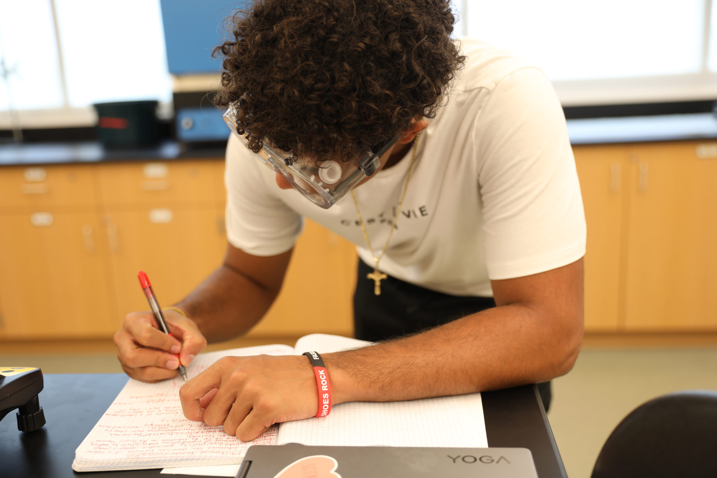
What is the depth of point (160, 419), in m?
0.700
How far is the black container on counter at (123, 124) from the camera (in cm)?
283.0
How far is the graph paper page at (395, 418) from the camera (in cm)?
70.7
